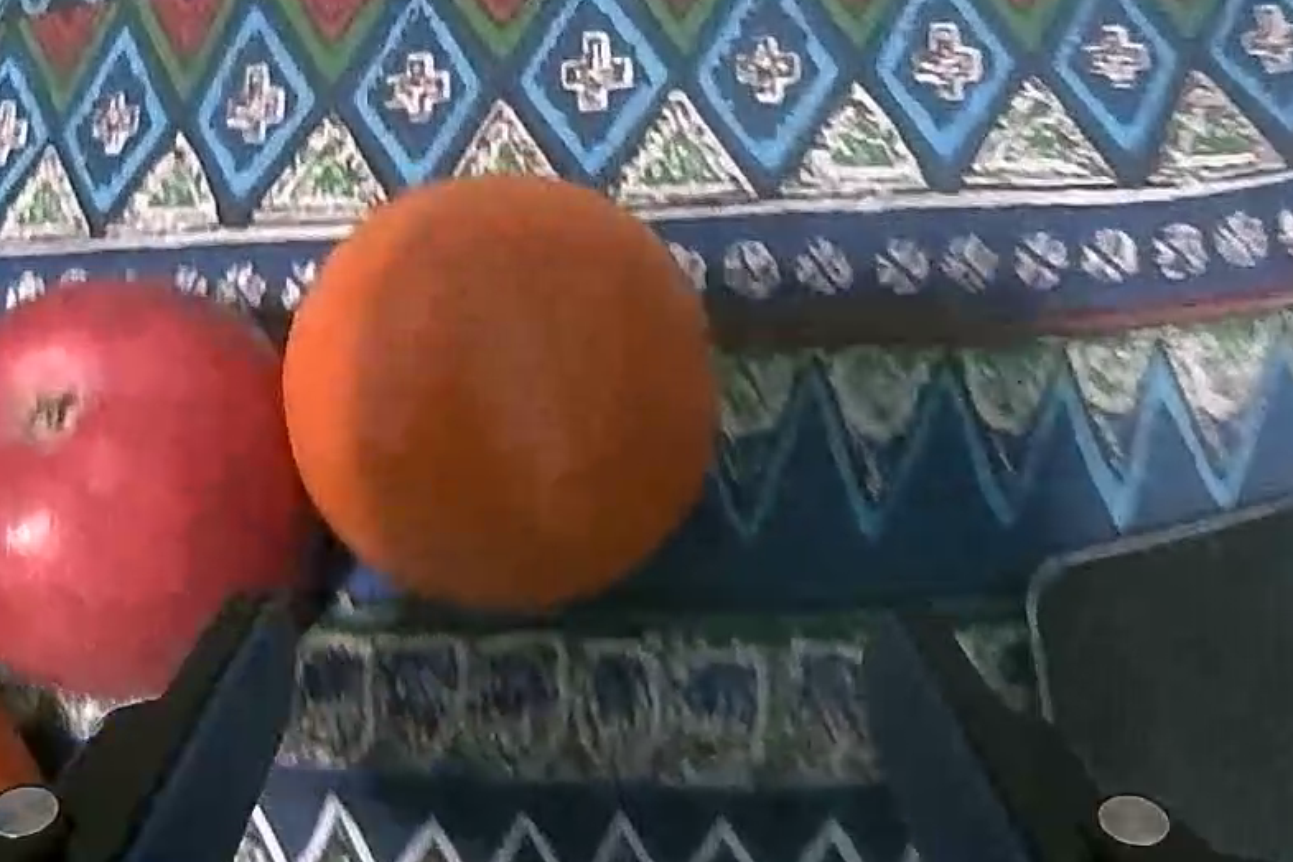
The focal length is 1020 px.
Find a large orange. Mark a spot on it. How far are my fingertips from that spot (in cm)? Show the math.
Where the fingertips would meet: at (581, 640), depth ~ 12.9 cm
Large orange: at (501, 383), depth ~ 13.6 cm
Ahead = object depth - fingertip depth = 13.6 - 12.9 = 0.7 cm
Right of the fingertips ~ -1.1 cm
Down from the fingertips ~ -3.3 cm
Distance = sqrt(ahead**2 + right**2 + down**2) = sqrt(0.7**2 + (-1.1)**2 + (-3.3)**2) = 3.5 cm
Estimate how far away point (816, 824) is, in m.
0.16
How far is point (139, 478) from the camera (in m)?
0.13
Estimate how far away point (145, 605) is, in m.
0.14
